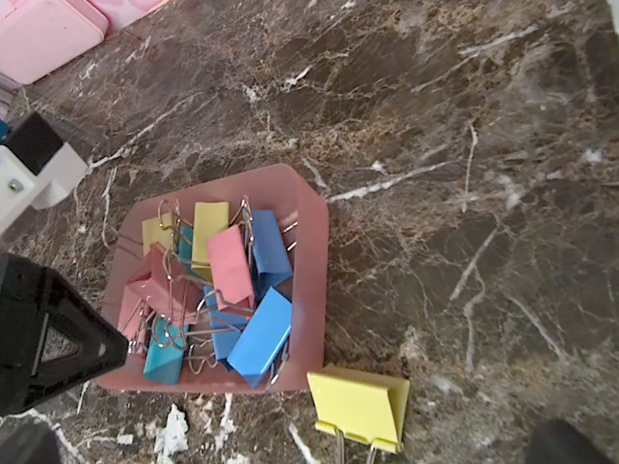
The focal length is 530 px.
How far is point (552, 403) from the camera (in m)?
0.241
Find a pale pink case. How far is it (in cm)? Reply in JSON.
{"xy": [53, 26], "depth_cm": 68.1}
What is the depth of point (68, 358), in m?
0.296
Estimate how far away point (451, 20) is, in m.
0.360
